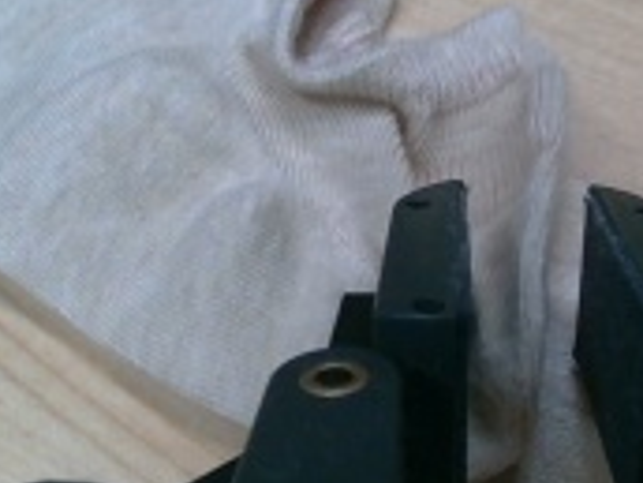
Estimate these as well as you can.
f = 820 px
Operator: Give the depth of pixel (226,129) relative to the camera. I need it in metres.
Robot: 0.121 metres.
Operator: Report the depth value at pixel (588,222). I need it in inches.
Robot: 3.5 inches.
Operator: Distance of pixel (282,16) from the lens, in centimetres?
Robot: 12.7 centimetres.
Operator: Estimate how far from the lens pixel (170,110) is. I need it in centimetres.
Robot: 12.4 centimetres.
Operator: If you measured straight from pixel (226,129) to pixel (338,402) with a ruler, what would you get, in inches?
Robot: 2.5 inches.
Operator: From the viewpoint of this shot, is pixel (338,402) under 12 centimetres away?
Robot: Yes.
